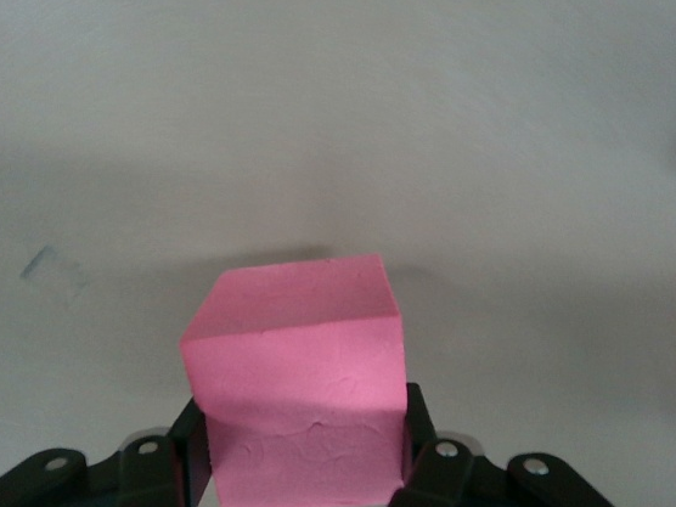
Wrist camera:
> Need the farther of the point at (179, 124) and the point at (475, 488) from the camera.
the point at (179, 124)
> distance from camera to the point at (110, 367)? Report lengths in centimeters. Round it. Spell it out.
twenty-two centimetres
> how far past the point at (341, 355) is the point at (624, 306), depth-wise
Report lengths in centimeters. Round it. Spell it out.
ten centimetres
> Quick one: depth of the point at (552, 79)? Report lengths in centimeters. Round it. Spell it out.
twenty-one centimetres
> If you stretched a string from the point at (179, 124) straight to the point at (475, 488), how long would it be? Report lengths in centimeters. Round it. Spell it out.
seventeen centimetres
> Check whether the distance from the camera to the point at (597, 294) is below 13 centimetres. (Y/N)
N
